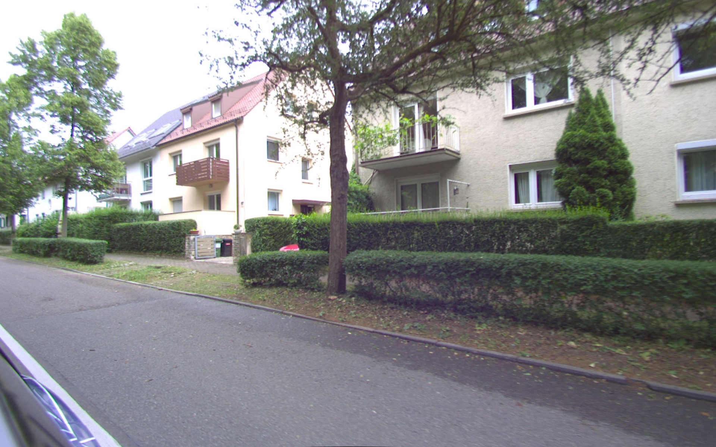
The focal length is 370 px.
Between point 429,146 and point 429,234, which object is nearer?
point 429,234

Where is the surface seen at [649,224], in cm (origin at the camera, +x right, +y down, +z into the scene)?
(565, 5, 707)

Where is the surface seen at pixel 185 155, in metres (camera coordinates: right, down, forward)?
(-10.32, -3.98, 22.98)

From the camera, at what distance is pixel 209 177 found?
19.2m

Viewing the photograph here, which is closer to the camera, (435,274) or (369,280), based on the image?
(435,274)

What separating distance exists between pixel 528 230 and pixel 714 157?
516 centimetres

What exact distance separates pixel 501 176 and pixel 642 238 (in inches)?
190

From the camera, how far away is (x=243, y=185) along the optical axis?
63.7 feet

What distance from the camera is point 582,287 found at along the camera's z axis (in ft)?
14.8

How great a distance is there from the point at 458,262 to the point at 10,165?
2928cm

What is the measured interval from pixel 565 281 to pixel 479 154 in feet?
26.8

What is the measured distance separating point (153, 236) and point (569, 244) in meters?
18.4

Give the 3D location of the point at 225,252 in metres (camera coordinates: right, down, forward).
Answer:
(-6.32, 1.46, 18.60)

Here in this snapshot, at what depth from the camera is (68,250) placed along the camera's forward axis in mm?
16602

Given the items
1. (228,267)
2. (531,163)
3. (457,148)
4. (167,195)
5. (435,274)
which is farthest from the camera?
(167,195)

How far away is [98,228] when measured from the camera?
2335 cm

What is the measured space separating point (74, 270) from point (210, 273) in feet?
20.1

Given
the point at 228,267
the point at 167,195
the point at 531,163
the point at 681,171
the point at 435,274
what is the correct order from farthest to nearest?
the point at 167,195, the point at 228,267, the point at 531,163, the point at 681,171, the point at 435,274

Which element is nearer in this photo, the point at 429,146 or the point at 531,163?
the point at 531,163

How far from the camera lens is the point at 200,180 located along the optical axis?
781 inches

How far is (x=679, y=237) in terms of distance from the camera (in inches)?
270

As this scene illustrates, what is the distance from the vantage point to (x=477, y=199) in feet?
39.8

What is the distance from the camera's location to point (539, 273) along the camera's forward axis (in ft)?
15.9
